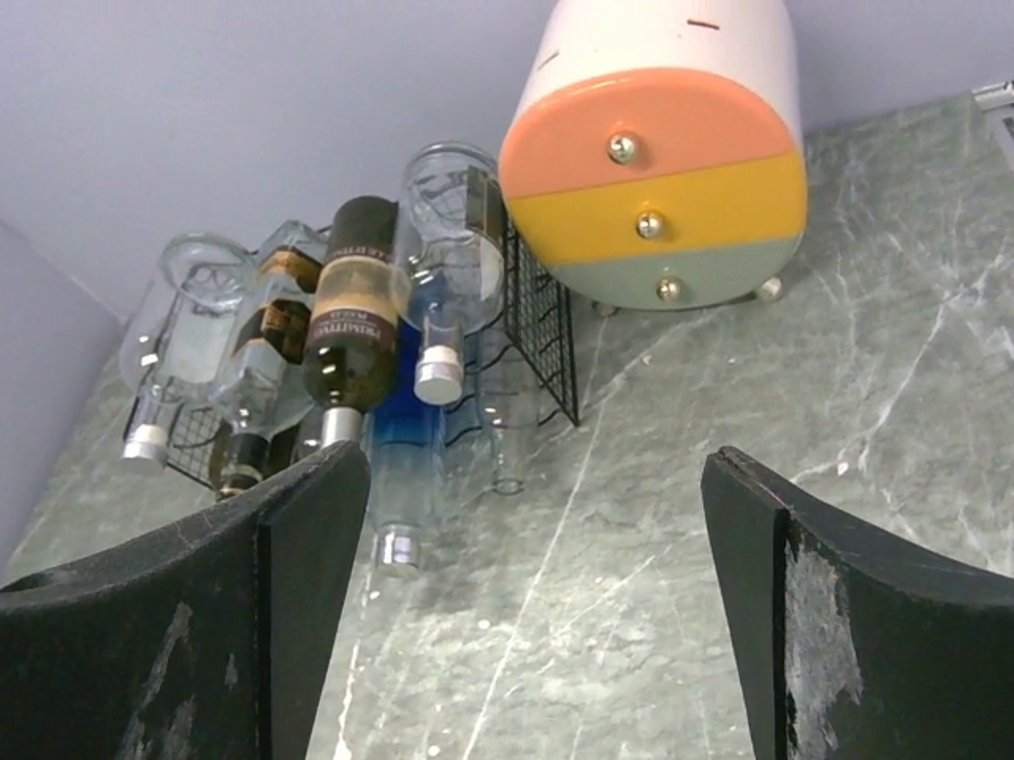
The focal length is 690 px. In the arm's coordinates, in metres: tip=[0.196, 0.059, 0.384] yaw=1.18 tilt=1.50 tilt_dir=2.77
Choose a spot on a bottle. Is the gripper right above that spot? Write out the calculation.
Bottle: at (354, 317)
Going straight down, the gripper lands at: (753, 735)
Offset right in the image ≈ -0.238 m
Offset up in the image ≈ 0.278 m
Image right, in the arm's axes = (cos(yaw), sin(yaw)) = (cos(1.18), sin(1.18)) = (0.381, 0.925)
Image up, in the arm's axes = (-sin(yaw), cos(yaw)) = (-0.925, 0.381)
Move = offset right * image right + offset up * image up = -0.238 * (0.381, 0.925) + 0.278 * (-0.925, 0.381) = (-0.348, -0.114) m
Goal = tip + move = (0.196, 0.059) + (-0.348, -0.114) = (-0.152, -0.055) m
Length of the move = sqrt((-0.348)^2 + (-0.114)^2) = 0.366 m
Lined up (within 0.02 m)? 0.366 >= 0.02, so no
